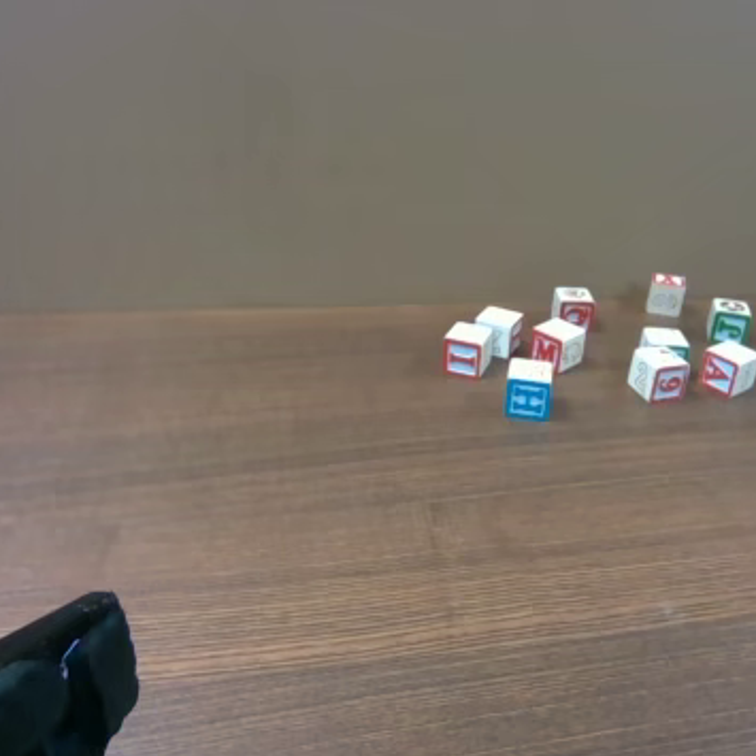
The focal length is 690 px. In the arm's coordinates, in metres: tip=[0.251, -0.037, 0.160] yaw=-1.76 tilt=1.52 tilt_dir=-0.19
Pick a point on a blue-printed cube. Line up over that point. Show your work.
Blue-printed cube: pixel (529, 371)
Spot straight below the gripper: below the image
Gap right in the image ≈ 0.051 m
Gap up in the image ≈ 0.347 m
Image right, in the arm's axes = (cos(yaw), sin(yaw)) = (cos(-1.76), sin(-1.76)) = (-0.188, -0.982)
Image up, in the arm's axes = (-sin(yaw), cos(yaw)) = (0.982, -0.188)
Move = gap right × image right + gap up × image up = 0.051 × (-0.188, -0.982) + 0.347 × (0.982, -0.188) = (0.331, -0.115) m
Goal = tip + move = (0.251, -0.037) + (0.331, -0.115) = (0.582, -0.152) m
Length of the move = √(0.331² + (-0.115)²) = 0.350 m
Already lined up (within 0.02 m)? 0.350 ≥ 0.02, so no
